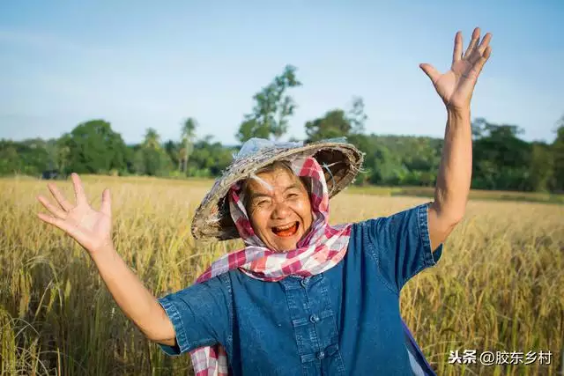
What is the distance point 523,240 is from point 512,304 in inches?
101

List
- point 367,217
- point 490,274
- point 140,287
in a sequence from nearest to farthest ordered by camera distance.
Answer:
point 140,287 < point 490,274 < point 367,217

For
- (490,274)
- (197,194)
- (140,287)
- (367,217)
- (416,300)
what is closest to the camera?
(140,287)

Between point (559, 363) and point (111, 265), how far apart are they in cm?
249

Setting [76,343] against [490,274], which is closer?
[76,343]

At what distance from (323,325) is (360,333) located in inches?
4.3

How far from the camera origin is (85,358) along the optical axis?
214cm

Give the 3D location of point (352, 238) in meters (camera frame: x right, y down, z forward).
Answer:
(0.23, 0.17, 1.60)

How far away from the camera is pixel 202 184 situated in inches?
1173

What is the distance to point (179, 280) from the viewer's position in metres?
2.58

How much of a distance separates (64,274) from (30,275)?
0.52ft

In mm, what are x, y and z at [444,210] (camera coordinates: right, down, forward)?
(501, 71, 1489)

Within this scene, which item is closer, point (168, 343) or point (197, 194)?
point (168, 343)

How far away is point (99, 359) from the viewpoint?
206cm

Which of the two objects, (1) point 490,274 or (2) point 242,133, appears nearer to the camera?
(1) point 490,274

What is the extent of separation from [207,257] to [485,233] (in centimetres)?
342

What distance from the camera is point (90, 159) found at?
49125 mm

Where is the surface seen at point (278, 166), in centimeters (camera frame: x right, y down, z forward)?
(-1, -7, 169)

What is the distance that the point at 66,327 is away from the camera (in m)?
2.30

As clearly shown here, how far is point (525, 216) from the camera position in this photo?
8.81 meters

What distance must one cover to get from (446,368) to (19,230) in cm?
302

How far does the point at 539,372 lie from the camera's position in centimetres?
272

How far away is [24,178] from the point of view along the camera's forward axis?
19.6 ft
